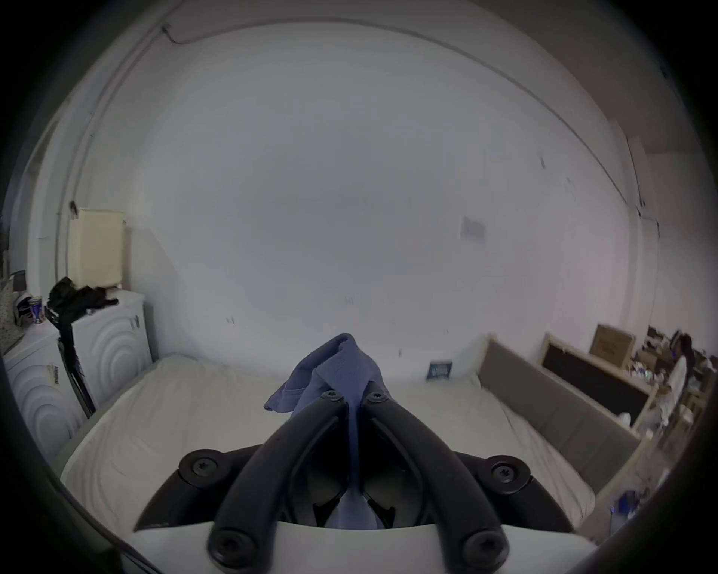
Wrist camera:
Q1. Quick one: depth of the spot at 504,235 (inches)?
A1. Approx. 45.6 in

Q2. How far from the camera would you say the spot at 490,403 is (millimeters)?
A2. Approx. 937 mm

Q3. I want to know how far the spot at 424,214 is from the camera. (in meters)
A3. Approx. 1.066 m

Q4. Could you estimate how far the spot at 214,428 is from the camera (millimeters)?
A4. Approx. 565 mm

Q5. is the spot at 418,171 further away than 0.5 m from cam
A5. Yes

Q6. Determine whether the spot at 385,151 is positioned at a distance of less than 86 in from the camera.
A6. Yes

